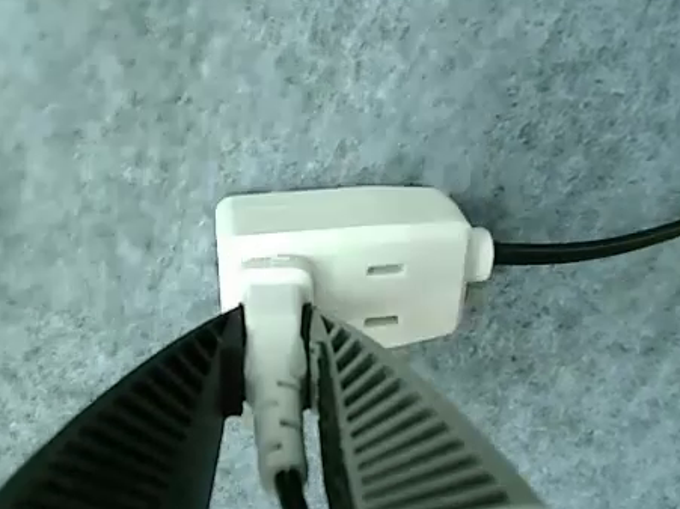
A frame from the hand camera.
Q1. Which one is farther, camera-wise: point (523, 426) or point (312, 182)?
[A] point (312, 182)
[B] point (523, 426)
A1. [B] point (523, 426)

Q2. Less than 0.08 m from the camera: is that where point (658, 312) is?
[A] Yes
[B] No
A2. [B] No

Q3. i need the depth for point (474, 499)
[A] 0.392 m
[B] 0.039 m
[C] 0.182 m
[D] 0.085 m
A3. [D] 0.085 m

